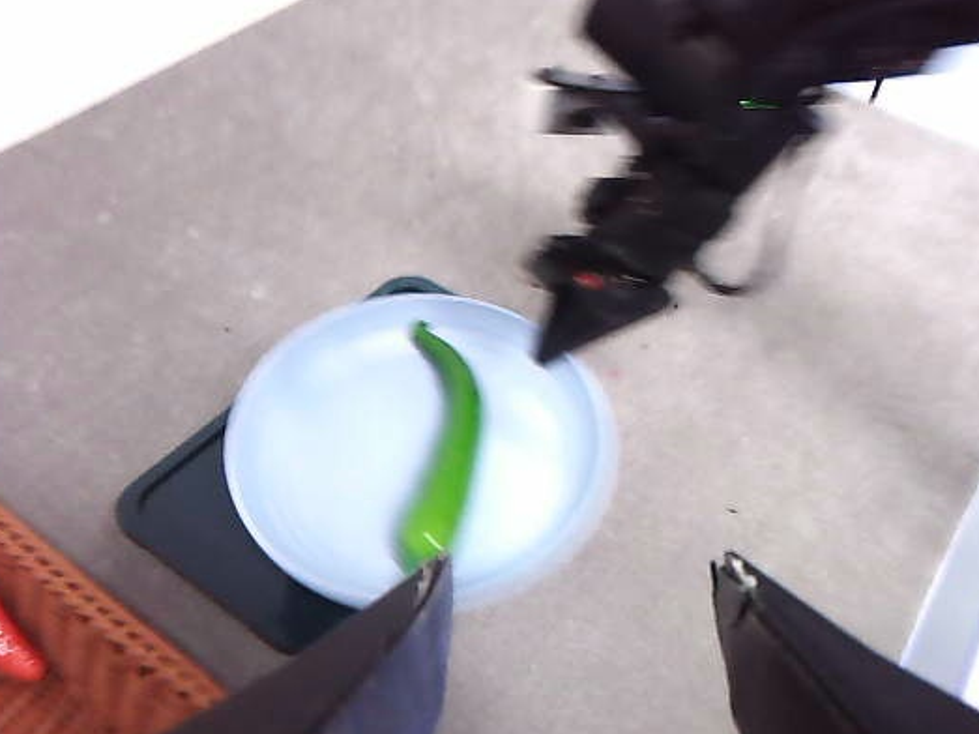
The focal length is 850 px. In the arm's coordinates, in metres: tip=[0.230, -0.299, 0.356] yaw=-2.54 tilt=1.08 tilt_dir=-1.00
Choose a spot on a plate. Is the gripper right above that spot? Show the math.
Plate: pixel (330, 448)
Spot straight below the gripper: below the image
Gap right in the image ≈ -0.125 m
Gap up in the image ≈ 0.226 m
Image right, in the arm's axes = (cos(yaw), sin(yaw)) = (cos(-2.54), sin(-2.54)) = (-0.824, -0.566)
Image up, in the arm's axes = (-sin(yaw), cos(yaw)) = (0.566, -0.824)
Move = gap right · image right + gap up · image up = -0.125 · (-0.824, -0.566) + 0.226 · (0.566, -0.824) = (0.231, -0.115) m
Target = tip + move = (0.230, -0.299) + (0.231, -0.115) = (0.461, -0.414) m
Length of the move = √(0.231² + (-0.115)²) = 0.258 m
Lined up (within 0.02 m)? 0.258 ≥ 0.02, so no
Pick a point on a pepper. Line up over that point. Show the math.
Pepper: pixel (444, 452)
Spot straight below the gripper: below the image
Gap right in the image ≈ -0.063 m
Gap up in the image ≈ 0.226 m
Image right, in the arm's axes = (cos(yaw), sin(yaw)) = (cos(-2.54), sin(-2.54)) = (-0.824, -0.566)
Image up, in the arm's axes = (-sin(yaw), cos(yaw)) = (0.566, -0.824)
Move = gap right · image right + gap up · image up = -0.063 · (-0.824, -0.566) + 0.226 · (0.566, -0.824) = (0.180, -0.151) m
Target = tip + move = (0.230, -0.299) + (0.180, -0.151) = (0.410, -0.450) m
Length of the move = √(0.180² + (-0.151)²) = 0.235 m
Lined up to begin with (within 0.02 m)? 0.235 ≥ 0.02, so no
